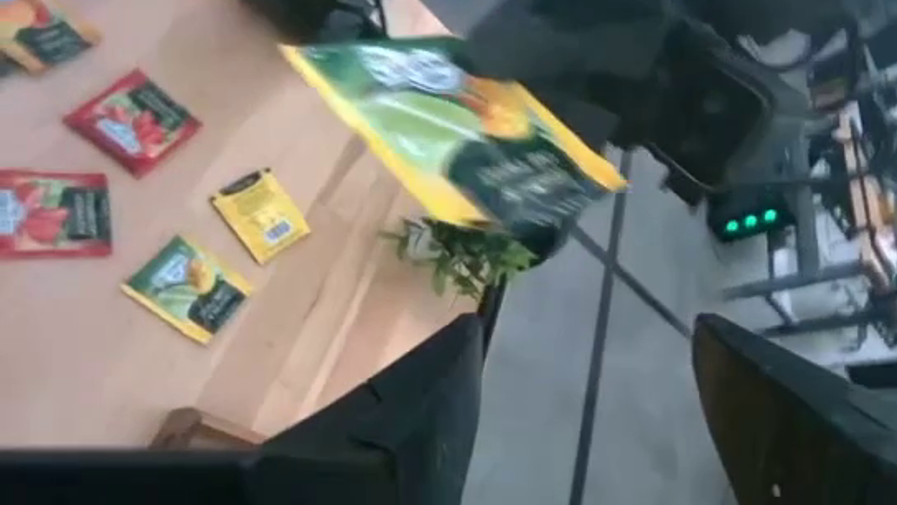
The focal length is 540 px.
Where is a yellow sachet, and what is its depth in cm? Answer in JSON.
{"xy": [254, 203], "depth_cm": 50.4}
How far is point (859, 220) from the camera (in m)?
2.997
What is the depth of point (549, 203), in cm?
14.6
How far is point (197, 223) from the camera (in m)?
0.465
